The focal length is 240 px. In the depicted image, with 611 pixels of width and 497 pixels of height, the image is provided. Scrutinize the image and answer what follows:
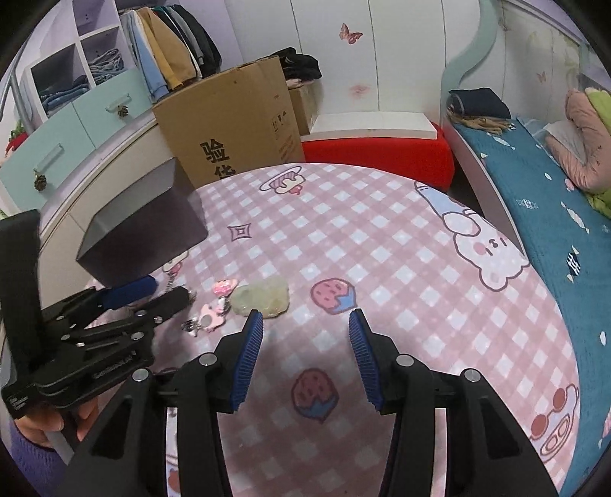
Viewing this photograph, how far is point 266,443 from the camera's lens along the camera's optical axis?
10.4cm

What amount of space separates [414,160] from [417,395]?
1.19 meters

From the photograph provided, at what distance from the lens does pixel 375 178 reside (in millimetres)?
227

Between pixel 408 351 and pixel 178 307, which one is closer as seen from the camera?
pixel 408 351

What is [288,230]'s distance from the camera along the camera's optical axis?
0.20 meters

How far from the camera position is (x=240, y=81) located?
54.2cm

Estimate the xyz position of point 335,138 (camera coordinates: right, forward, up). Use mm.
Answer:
(144, 1058, 580)

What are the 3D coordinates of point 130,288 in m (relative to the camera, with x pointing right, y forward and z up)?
(-0.159, 0.169, -0.029)

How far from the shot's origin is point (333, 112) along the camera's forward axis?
1.23 m

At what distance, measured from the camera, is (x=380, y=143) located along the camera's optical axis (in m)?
0.99

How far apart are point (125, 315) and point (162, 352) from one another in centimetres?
7.8

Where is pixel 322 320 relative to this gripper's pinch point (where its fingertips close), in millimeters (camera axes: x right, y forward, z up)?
(9, 19, -5)

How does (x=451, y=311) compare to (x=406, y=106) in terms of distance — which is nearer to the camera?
(x=451, y=311)

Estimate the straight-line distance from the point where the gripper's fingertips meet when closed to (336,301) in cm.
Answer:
3.2

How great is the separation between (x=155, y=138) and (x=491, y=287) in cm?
106.0

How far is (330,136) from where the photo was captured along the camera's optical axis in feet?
3.48

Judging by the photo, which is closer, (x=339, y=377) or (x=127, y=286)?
(x=339, y=377)

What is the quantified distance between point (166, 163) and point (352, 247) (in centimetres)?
22.6

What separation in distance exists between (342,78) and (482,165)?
881mm

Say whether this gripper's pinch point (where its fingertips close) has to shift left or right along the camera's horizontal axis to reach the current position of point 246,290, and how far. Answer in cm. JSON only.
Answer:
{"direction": "left", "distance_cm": 4.4}

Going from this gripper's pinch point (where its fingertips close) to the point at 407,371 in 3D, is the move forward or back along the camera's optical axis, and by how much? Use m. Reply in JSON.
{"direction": "back", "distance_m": 0.060}

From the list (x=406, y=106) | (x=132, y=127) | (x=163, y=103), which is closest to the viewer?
(x=163, y=103)

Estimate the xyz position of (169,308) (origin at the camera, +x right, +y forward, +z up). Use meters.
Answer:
(-0.098, 0.145, -0.037)

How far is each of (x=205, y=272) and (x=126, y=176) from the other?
76.1cm

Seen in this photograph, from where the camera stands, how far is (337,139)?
1.05 metres

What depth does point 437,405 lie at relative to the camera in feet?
0.20

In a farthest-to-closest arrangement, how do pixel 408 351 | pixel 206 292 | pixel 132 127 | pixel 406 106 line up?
pixel 406 106, pixel 132 127, pixel 206 292, pixel 408 351
